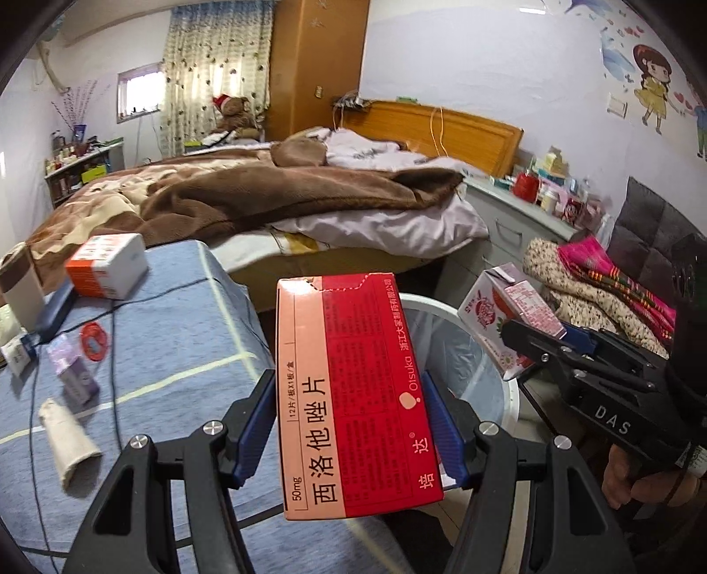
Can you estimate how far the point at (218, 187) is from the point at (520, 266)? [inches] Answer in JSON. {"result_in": 34.7}
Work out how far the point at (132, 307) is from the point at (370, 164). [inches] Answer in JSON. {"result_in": 36.6}
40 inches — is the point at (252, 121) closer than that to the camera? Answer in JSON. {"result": false}
